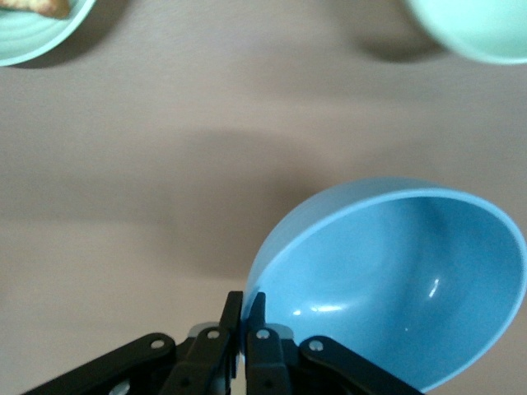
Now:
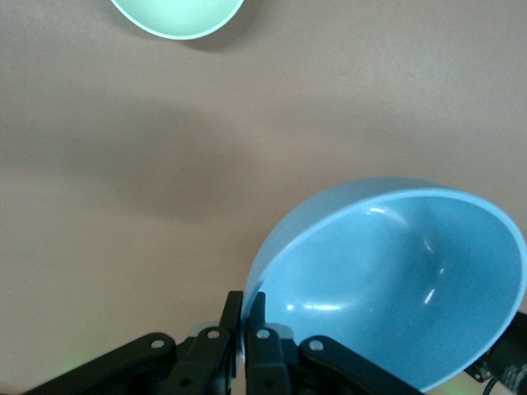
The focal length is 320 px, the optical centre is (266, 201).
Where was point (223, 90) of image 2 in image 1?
[503, 122]
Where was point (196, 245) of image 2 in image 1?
hidden
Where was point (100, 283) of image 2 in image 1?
hidden
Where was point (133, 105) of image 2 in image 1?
[366, 162]
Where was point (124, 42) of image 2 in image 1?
[365, 74]
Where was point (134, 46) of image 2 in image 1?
[378, 78]
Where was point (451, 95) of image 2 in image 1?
out of view
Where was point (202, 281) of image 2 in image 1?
hidden
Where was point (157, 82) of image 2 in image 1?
[405, 125]
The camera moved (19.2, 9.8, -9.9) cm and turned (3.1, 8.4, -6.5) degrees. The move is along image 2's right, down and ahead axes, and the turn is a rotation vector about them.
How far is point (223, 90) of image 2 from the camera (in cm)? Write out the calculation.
Same point in image 1: (503, 122)
Lens distortion: small
Without the rotation = (503, 122) rotated by (-3.1, -8.4, 6.5) degrees = (441, 168)
Disparity in x = 441 − 223 = 218 px
Pixels from centre = 441 − 266 = 175 px
Depth = (focal length × move right − pixels from centre × move ahead) ÷ disparity = (320 × 19.2 − 175 × (-9.9)) ÷ 218 = (6144 − (-1732.5)) ÷ 218 = 7876.5 ÷ 218 = 36.1 cm
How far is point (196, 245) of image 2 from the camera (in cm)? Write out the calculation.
Same point in image 1: hidden, so can't triangulate
Depth ≈ 43.4 cm
